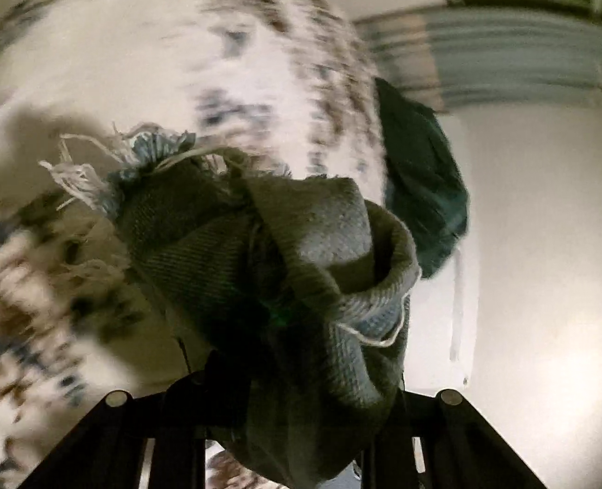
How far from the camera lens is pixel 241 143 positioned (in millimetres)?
374

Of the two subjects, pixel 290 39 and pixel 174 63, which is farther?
pixel 290 39

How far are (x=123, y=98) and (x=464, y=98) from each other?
2089 mm

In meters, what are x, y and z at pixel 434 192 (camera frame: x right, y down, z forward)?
(0.556, -0.215, 1.062)

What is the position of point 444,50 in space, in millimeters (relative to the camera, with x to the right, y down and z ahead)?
(838, -1082, 1157)

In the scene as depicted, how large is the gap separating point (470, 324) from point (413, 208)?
3.362 feet

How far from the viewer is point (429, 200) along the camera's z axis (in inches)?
41.71

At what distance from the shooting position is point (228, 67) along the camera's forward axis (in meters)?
0.347

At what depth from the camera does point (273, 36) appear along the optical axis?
44.2 cm

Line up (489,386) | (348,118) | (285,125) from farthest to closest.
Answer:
(489,386) → (348,118) → (285,125)

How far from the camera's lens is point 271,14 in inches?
17.23

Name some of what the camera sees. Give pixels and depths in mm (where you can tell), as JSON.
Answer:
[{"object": "floral bed cover", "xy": [102, 62], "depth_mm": 193}, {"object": "pants", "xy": [278, 267]}]

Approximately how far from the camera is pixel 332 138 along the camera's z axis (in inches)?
25.67

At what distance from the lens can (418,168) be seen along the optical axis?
1.087 m

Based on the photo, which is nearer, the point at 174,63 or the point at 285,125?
the point at 174,63

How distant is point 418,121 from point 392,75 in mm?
593

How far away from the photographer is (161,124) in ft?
0.874

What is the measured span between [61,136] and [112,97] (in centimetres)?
7.1
